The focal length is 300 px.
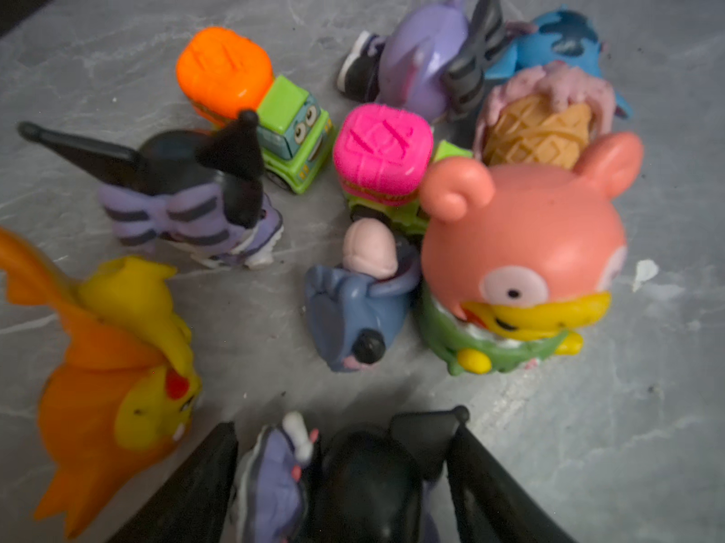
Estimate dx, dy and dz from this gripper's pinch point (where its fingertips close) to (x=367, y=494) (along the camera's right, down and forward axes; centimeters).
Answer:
(0.9, 0.2, -1.9)

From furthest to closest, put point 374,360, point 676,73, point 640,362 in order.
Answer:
point 676,73 > point 640,362 > point 374,360

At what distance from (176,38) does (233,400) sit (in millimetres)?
152

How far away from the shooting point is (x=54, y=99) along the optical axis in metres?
0.125

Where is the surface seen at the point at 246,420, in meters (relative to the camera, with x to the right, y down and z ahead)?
(-0.042, 0.050, 0.107)

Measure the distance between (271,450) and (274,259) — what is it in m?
0.062

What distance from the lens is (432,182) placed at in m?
0.065

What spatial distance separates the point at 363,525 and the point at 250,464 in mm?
31

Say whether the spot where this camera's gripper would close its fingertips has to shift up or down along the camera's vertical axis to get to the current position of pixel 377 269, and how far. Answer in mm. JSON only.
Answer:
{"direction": "up", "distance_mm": 50}

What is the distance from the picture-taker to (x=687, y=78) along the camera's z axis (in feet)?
0.453

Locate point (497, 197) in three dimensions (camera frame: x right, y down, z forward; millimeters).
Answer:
(27, -14, 64)

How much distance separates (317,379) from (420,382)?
37 millimetres

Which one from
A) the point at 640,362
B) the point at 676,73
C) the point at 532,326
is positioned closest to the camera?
the point at 532,326

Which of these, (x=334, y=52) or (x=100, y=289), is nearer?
(x=100, y=289)

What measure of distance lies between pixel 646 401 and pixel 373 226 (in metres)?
0.112

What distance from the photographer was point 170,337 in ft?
0.265

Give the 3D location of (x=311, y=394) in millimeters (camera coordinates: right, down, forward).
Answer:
(-19, 41, 109)

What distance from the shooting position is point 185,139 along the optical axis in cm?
7.7

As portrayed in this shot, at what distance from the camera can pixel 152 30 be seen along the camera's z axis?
0.134 metres

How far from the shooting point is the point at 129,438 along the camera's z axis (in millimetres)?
74

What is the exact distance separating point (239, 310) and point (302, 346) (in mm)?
27

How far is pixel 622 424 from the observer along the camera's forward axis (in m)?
0.113

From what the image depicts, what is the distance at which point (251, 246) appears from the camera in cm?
10.3

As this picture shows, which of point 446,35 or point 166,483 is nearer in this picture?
point 166,483

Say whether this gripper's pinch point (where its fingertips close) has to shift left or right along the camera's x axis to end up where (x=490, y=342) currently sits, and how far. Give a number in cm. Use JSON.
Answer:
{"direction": "right", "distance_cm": 4.0}

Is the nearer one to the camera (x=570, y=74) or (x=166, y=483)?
(x=166, y=483)

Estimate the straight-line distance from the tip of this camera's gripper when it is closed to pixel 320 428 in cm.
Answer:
1.5
